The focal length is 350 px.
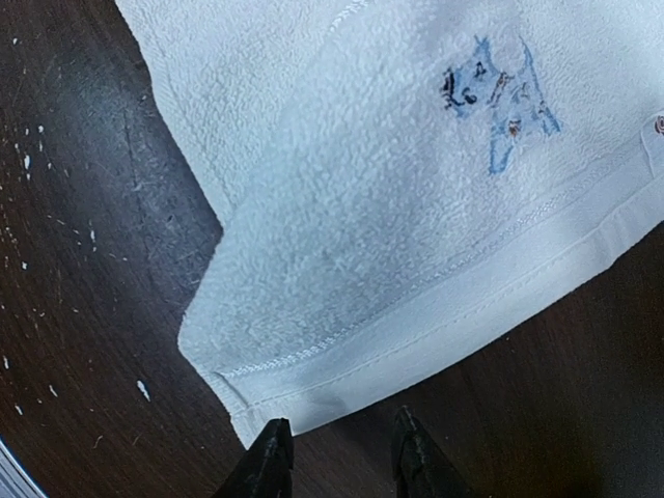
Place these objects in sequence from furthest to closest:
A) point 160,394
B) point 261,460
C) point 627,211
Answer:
point 160,394 > point 627,211 > point 261,460

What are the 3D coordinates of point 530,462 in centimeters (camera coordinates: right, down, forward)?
(7.9, 8.8, 11.0)

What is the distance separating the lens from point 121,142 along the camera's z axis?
9.8cm

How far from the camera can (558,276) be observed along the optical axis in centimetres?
9.5

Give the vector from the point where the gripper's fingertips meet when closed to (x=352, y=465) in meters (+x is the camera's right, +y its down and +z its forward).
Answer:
(0.004, 0.027, 0.022)

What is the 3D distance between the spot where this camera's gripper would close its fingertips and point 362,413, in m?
0.019

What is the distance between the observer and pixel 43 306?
0.113 m

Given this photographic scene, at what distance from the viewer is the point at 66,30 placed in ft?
0.298

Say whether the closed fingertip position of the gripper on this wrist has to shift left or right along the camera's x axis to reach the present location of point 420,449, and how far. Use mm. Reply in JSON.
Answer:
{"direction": "right", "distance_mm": 18}

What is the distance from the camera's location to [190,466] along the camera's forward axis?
0.398 ft

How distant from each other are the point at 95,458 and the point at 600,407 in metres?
0.236

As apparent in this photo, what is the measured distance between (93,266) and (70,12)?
4.05 inches

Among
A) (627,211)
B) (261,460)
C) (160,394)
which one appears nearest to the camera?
(261,460)

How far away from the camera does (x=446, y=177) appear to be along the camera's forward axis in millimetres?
83

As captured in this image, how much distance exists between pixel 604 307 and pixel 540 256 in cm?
3.6

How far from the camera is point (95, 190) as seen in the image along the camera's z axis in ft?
0.333

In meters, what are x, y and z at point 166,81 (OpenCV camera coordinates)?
(-0.050, -0.049, 0.088)

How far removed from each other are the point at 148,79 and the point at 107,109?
0.063ft

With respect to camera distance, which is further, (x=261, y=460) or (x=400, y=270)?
(x=400, y=270)

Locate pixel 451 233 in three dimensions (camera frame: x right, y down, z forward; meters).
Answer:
(0.030, -0.003, 0.090)

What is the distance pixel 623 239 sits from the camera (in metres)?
0.091

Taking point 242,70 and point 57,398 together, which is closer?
point 242,70

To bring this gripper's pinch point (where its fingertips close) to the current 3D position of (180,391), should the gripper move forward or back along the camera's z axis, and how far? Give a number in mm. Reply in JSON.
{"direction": "forward", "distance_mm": 21}

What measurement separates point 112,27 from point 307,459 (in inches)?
6.84

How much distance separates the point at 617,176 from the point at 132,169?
15.9 centimetres

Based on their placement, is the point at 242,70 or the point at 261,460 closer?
the point at 261,460

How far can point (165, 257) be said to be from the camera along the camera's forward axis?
0.104 m
